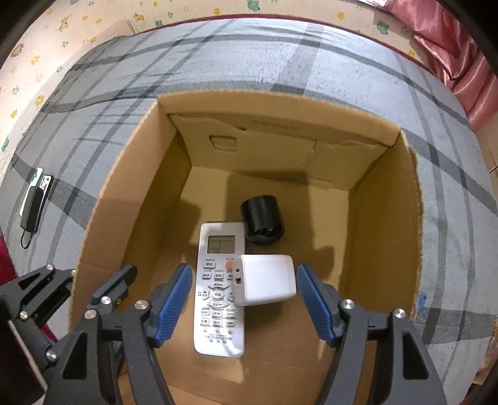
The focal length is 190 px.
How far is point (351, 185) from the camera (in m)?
0.19
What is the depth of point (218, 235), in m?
0.19
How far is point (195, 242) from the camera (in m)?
0.21
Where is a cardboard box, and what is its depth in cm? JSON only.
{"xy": [339, 170], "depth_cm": 17.8}
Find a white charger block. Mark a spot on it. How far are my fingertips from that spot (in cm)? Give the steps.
Where the fingertips would meet: at (247, 268), depth ≈ 12.9 cm
White charger block: at (263, 279), depth ≈ 14.9 cm
Ahead = object depth - fingertip depth = 14.9 - 12.9 = 2.0 cm
Right of the fingertips ≈ 1.3 cm
Down from the fingertips ≈ 1.5 cm
Straight-line distance = sqrt(ahead^2 + right^2 + down^2) = sqrt(2.0^2 + 1.3^2 + 1.5^2) = 2.8 cm
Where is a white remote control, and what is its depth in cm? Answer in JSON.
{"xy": [218, 318], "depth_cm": 15.7}
